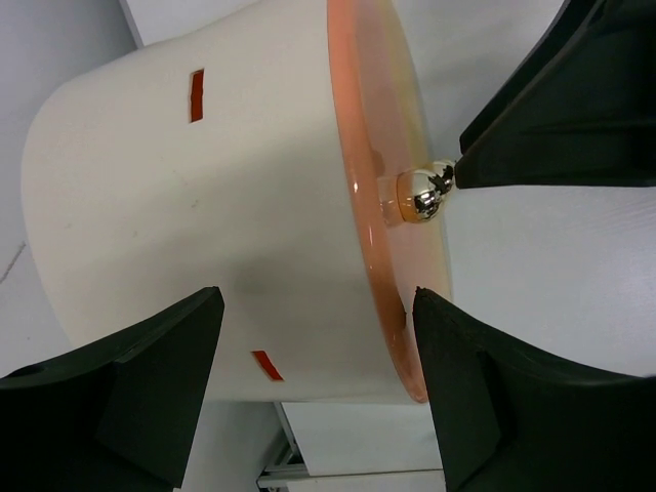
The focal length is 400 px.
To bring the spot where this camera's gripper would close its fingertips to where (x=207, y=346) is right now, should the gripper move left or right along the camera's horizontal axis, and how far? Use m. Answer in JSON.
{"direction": "left", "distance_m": 0.035}

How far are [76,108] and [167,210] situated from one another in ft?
0.255

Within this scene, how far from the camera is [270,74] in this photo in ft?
0.462

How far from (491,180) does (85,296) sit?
0.634 feet

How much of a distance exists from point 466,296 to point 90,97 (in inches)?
13.06

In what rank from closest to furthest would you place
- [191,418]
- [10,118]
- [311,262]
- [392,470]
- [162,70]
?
1. [191,418]
2. [311,262]
3. [162,70]
4. [10,118]
5. [392,470]

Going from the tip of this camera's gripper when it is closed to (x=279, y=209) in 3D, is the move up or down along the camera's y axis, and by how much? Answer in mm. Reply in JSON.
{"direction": "up", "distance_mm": 31}

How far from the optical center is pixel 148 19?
1.346ft

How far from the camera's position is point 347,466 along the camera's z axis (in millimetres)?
471

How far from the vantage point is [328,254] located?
0.453 ft

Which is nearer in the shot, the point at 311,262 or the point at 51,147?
the point at 311,262

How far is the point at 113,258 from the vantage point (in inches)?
6.79

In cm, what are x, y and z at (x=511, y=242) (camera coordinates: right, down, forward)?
(16.1, -0.3, 35.7)

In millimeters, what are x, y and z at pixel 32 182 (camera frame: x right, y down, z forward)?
(-139, -29, 184)

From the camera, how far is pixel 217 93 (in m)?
0.149

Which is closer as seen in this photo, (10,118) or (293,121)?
(293,121)

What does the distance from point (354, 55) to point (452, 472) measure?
130 mm

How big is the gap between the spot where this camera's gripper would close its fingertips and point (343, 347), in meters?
0.024

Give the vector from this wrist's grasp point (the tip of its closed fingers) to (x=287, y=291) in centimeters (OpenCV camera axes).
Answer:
(-1.0, -0.2, 0.0)

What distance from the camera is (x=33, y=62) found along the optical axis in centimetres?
40.0

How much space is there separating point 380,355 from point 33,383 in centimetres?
11.3

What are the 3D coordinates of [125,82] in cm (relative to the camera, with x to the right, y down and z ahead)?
(-9.1, -7.2, 17.6)

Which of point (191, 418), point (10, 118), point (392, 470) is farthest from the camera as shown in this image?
point (392, 470)

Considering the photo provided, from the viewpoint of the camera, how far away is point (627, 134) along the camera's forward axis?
15.2cm

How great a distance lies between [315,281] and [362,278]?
0.017m

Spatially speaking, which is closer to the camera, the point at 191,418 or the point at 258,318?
the point at 191,418

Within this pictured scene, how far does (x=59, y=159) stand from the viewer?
0.179 metres
